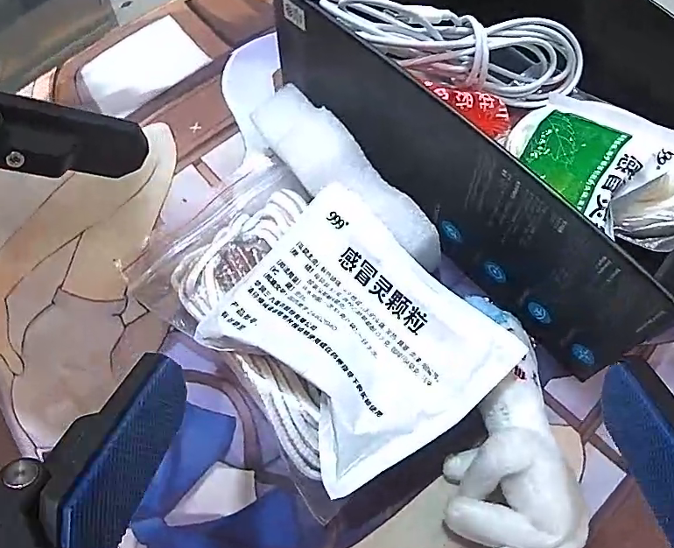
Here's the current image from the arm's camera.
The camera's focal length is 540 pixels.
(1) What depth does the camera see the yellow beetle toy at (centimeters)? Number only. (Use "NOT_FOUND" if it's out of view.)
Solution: NOT_FOUND
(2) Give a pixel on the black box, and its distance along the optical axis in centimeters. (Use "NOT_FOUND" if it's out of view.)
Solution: (x=509, y=240), 16.3 centimetres
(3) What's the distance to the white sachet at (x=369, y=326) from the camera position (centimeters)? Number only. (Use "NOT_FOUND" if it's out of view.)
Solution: 16.2
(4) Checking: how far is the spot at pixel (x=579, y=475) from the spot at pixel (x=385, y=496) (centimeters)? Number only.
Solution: 6.9
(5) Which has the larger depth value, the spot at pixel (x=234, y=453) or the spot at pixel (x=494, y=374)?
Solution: spot at pixel (x=234, y=453)
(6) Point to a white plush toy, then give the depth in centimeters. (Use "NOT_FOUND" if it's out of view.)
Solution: (x=523, y=494), 14.2 centimetres
